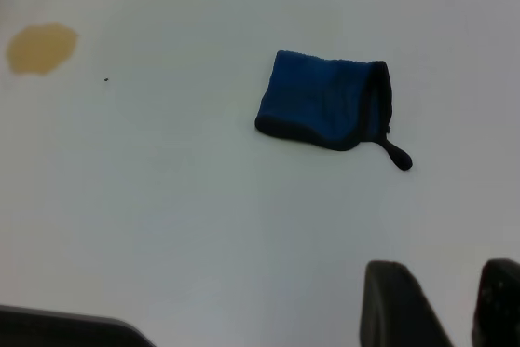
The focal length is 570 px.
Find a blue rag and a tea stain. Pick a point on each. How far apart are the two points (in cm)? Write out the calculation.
Blue rag: pixel (330, 104), depth ≈ 57.2 cm
Tea stain: pixel (36, 51), depth ≈ 62.0 cm
Gap in the image plane ≈ 31.6 cm
Depth gap = 62.0 − 57.2 = 4.8 cm
Total distance = √(gap in the image plane² + depth gap²) = √(31.6² + 4.8²) = 32.0 cm
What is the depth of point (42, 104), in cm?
58.2
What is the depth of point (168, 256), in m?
0.495
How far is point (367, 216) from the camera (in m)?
0.514
